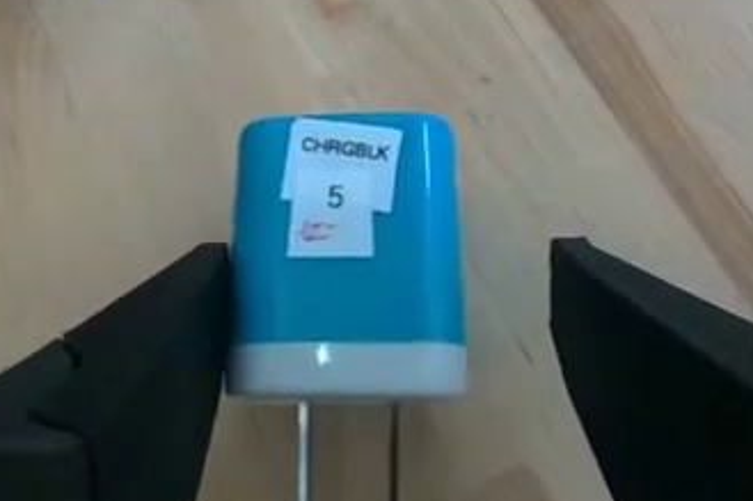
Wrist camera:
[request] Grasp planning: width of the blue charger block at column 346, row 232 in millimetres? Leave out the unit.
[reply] 30
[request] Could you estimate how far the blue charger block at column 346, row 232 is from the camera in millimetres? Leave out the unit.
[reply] 100
